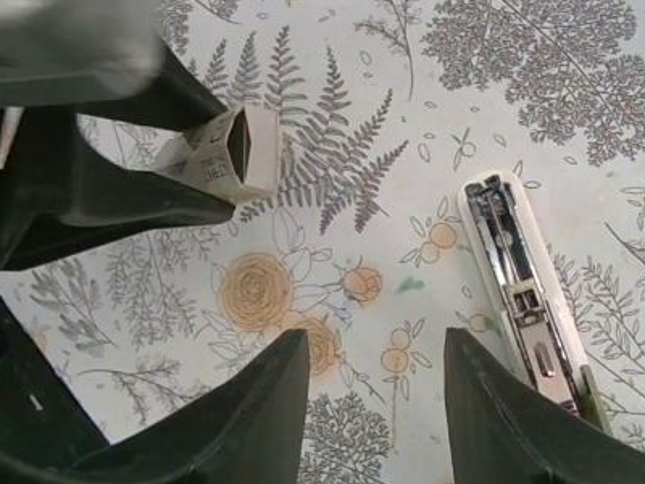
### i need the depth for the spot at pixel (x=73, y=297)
14.4 in.

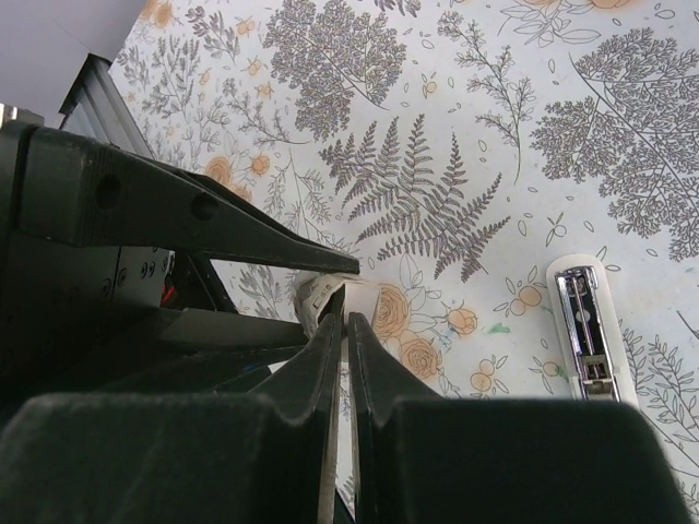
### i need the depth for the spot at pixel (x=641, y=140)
9.0 in.

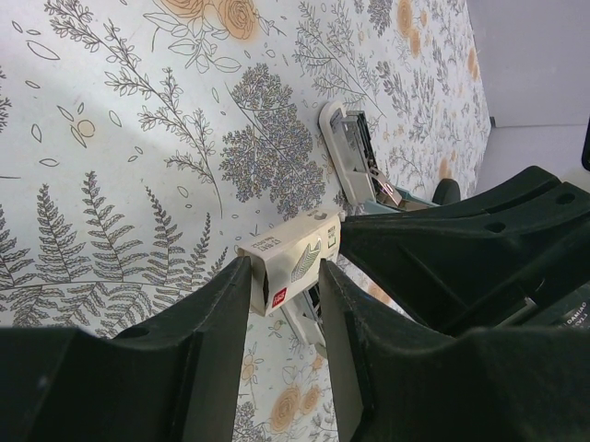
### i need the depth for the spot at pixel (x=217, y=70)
8.1 in.

